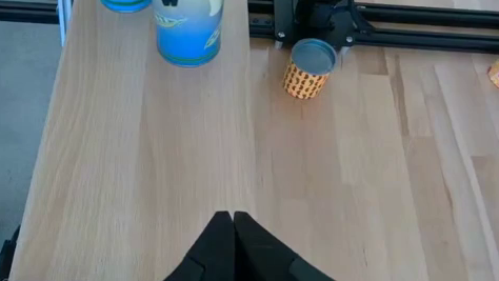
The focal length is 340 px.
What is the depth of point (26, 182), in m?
1.283
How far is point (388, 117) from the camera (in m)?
0.506
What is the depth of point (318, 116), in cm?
50.4
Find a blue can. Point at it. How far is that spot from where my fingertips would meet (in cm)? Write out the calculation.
Where the fingertips would meet: at (233, 222), depth ≈ 10.9 cm
Blue can: at (188, 21), depth ≈ 29.6 cm
Ahead = object depth - fingertip depth = 29.6 - 10.9 = 18.7 cm
Right of the fingertips ≈ -2.0 cm
Down from the fingertips ≈ -14.3 cm
Total distance = √(ahead² + right² + down²) = √(18.7² + (-2.0)² + (-14.3)²) = 23.6 cm
